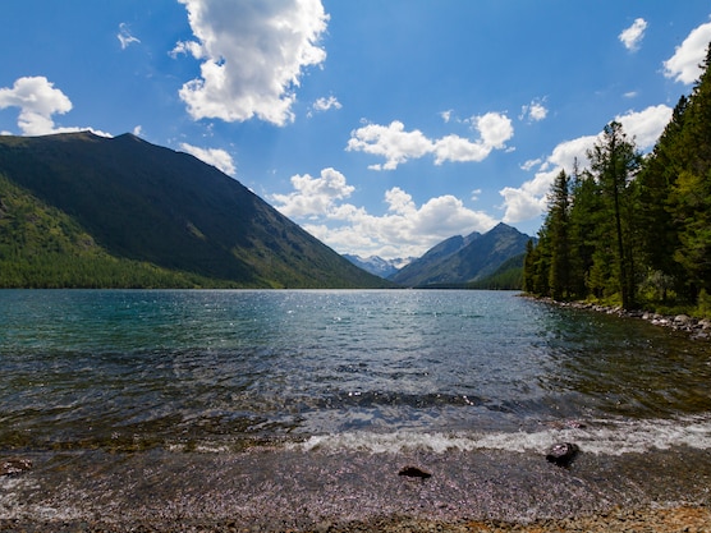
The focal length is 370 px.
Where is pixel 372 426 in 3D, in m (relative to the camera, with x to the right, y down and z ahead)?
(0.59, 5.29, 12.27)

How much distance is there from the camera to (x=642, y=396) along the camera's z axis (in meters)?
14.6

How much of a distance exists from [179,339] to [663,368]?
34.9 m

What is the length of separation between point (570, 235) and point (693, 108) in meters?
34.4

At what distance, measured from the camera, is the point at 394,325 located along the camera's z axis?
1765 inches

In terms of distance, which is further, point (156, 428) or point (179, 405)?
point (179, 405)

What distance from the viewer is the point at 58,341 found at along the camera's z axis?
31.3 m

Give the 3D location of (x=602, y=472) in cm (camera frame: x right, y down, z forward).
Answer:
(589, 489, 861)

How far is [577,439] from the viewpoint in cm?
1074

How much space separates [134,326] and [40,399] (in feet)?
99.9

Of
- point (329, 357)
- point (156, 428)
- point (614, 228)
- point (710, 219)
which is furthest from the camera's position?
point (614, 228)

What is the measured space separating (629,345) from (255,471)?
89.9 feet

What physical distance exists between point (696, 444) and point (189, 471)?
13.6m

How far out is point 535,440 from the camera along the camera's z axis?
1078 centimetres

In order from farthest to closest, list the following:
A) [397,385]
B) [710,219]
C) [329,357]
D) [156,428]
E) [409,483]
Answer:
1. [710,219]
2. [329,357]
3. [397,385]
4. [156,428]
5. [409,483]

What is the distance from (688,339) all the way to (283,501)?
109ft

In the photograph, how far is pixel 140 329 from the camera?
135 ft

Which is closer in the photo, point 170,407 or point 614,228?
point 170,407

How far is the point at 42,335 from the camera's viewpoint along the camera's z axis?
35.2 metres

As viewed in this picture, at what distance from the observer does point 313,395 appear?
15859 mm

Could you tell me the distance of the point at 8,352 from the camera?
26793 millimetres

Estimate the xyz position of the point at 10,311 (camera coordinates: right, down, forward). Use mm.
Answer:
(-59855, 7832, 66890)

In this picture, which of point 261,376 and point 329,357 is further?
point 329,357
